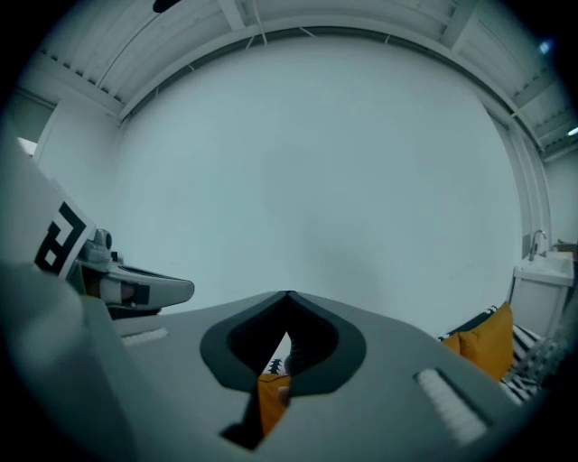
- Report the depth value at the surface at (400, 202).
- Estimated at 394 mm.
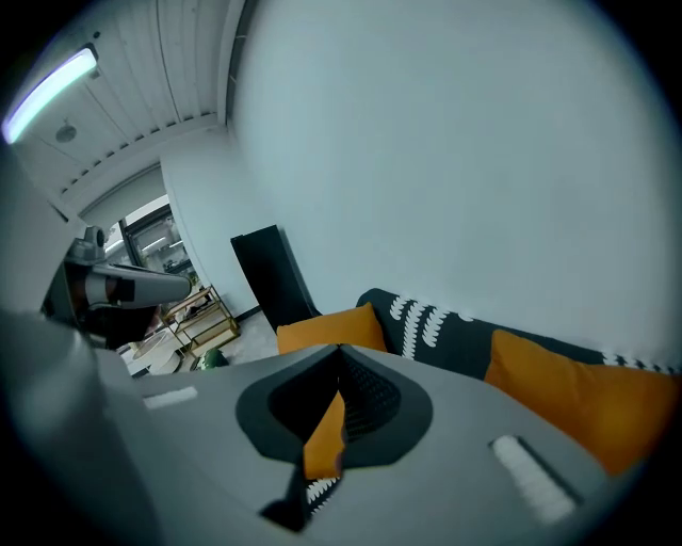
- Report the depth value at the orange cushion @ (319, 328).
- Estimated at 514 mm.
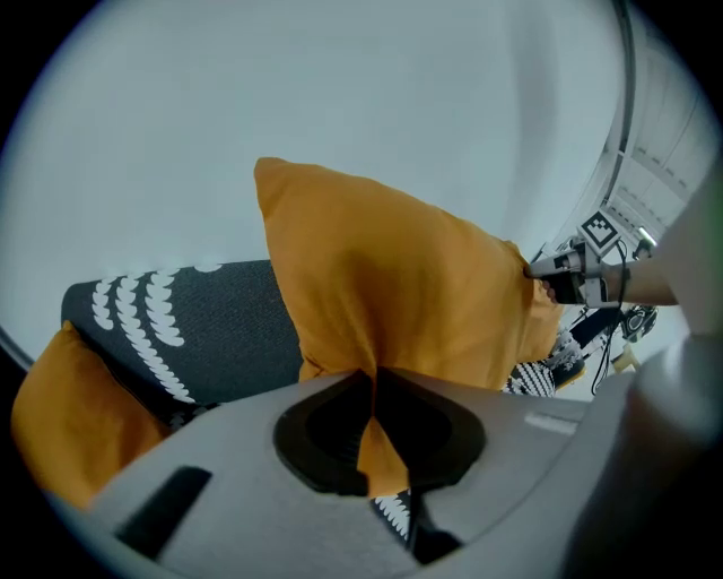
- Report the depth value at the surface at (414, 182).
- Estimated at 250 mm.
